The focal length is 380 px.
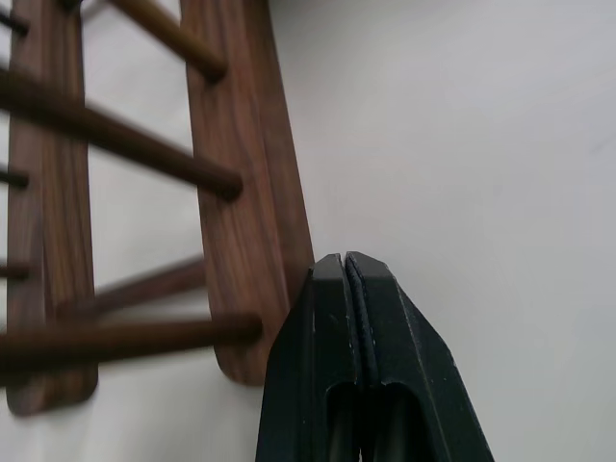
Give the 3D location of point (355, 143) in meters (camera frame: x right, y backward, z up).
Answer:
(0.014, -0.118, 0.028)

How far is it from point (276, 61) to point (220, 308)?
0.295 feet

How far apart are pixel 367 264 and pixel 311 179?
44 mm

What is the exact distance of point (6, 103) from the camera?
0.06m

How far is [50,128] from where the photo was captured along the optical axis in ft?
0.23

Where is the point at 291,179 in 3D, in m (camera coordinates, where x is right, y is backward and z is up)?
(-0.006, -0.119, 0.017)

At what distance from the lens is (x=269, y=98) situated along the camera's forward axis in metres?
0.12

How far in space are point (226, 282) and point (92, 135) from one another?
0.05m

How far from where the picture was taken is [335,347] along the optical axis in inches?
2.49

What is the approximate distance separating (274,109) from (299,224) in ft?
0.13

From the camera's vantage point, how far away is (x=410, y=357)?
0.06 metres

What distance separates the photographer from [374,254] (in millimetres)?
109

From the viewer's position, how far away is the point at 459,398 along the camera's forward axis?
59 mm

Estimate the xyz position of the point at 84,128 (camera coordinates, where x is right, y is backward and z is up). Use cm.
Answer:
(-4.5, -7.4, 2.1)

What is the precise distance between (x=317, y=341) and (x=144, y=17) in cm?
8.7

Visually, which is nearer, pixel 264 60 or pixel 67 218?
pixel 264 60

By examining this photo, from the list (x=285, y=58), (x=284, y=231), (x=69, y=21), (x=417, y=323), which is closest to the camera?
(x=417, y=323)

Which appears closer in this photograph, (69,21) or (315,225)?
(315,225)

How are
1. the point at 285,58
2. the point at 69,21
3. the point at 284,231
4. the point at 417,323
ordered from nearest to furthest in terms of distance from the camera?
the point at 417,323
the point at 284,231
the point at 285,58
the point at 69,21

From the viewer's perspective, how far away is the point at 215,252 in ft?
0.36

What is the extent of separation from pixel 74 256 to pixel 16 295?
0.03m

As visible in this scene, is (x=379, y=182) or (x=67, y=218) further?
(x=67, y=218)

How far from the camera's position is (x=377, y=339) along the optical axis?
6.4 centimetres
